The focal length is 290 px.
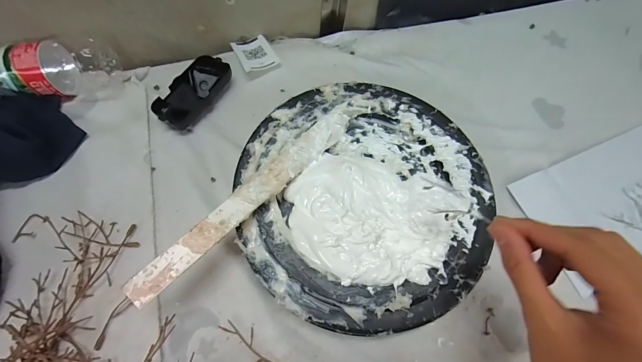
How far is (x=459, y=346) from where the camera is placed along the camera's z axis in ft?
0.939

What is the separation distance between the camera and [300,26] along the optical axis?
43.8 cm

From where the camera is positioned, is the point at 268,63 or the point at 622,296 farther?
the point at 268,63

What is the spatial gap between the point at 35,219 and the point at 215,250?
0.207 m

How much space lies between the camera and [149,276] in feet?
0.757

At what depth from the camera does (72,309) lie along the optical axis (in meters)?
0.287

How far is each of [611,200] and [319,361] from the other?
414 mm

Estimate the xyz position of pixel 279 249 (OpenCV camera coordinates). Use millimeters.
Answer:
(-40, 66, 280)

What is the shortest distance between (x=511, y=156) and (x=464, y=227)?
6.60 inches

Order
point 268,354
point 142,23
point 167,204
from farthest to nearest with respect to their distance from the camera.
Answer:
point 142,23, point 167,204, point 268,354

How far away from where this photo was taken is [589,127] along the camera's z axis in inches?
16.34

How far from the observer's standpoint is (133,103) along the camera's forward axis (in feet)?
1.235

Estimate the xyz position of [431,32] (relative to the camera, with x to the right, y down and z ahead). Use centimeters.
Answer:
(18.2, -24.4, 47.5)

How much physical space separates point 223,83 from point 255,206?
0.643 feet

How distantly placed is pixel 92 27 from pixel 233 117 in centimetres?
20.0

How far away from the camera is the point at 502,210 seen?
1.180 feet

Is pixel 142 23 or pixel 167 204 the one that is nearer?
pixel 167 204

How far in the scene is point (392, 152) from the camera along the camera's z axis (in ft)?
1.121

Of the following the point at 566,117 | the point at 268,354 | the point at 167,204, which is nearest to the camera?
the point at 268,354

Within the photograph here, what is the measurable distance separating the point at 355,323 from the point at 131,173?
29.9cm

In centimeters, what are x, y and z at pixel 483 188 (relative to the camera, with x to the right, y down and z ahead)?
(17.7, 0.9, 31.5)

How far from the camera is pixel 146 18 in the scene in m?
0.367

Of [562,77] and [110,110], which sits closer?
[110,110]
